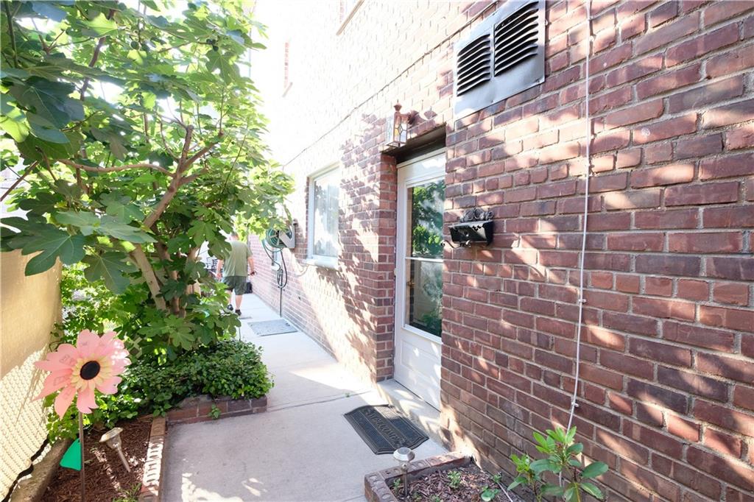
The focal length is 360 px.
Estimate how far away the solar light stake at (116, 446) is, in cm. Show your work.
Edge pixels: (118, 427), (128, 472)
Actual size ≈ 26.3 cm
Size in the image = √((128 - 118)² + (472 - 427)²) = 46 px
Depth = focal length · actual size / size in the image = 360 · 26.3 / 46 = 205.8 cm
